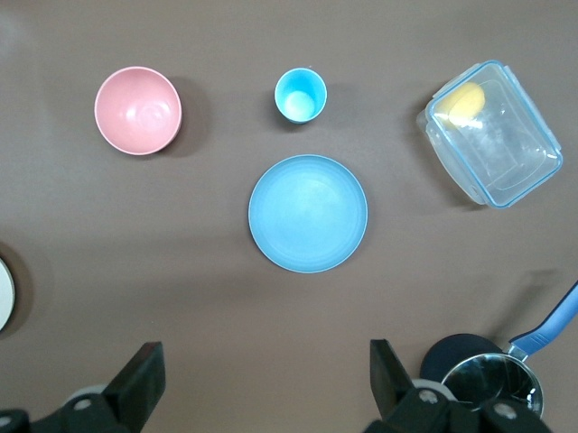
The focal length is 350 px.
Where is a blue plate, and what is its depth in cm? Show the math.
Location: (307, 214)
Edges: (248, 213), (368, 213)
Span in the image = 368 - 248 = 120 px
Physical span: about 20.3 cm
Distance from the camera = focal length * physical span / span in the image = 350 * 20.3 / 120 = 59.2 cm
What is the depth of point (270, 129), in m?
0.591
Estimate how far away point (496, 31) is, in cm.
57.0
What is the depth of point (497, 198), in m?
0.516
